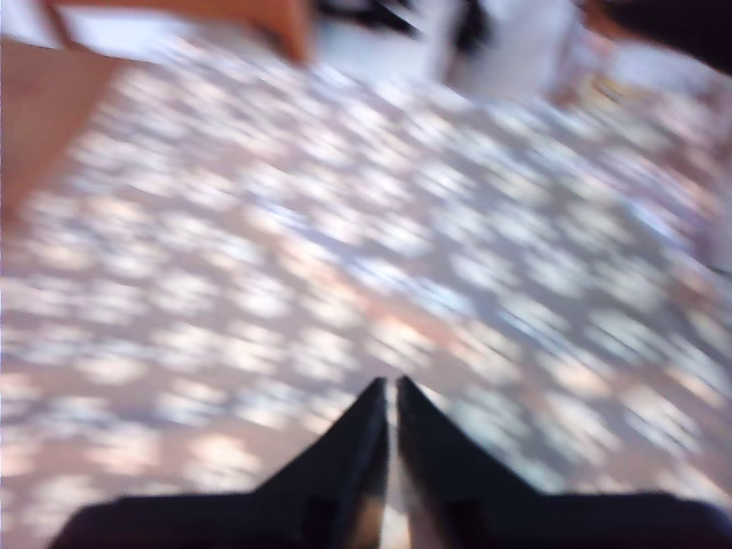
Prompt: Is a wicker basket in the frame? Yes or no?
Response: No

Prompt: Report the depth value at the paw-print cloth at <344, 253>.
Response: Approximately 14.2 inches.

